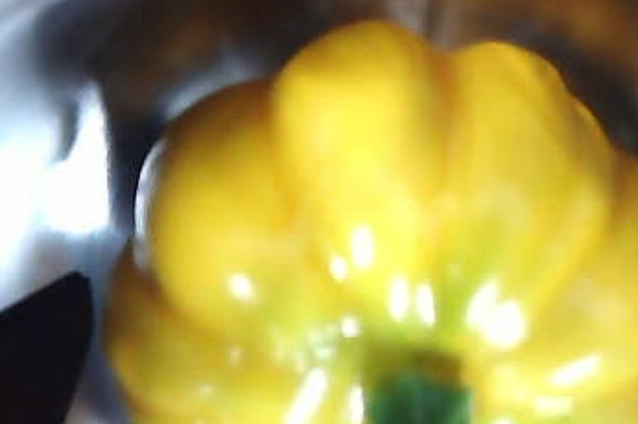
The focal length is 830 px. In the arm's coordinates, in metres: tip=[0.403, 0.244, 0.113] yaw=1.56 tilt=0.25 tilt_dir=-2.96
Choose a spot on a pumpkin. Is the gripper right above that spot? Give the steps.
Pumpkin: pixel (404, 371)
Spot straight below the gripper: (399, 298)
Offset right in the image ≈ 0.002 m
Offset up in the image ≈ 0.002 m
Image right, in the arm's axes = (cos(yaw), sin(yaw)) = (cos(1.56), sin(1.56)) = (0.011, 1.000)
Image up, in the arm's axes = (-sin(yaw), cos(yaw)) = (-1.000, 0.011)
Move = offset right * image right + offset up * image up = 0.002 * (0.011, 1.000) + 0.002 * (-1.000, 0.011) = (-0.002, 0.002) m
Target = tip + move = (0.403, 0.244) + (-0.002, 0.002) = (0.401, 0.246) m
Length of the move = sqrt((-0.002)^2 + 0.002^2) = 0.003 m
Lined up (within 0.02 m)? 0.003 < 0.02, so yes
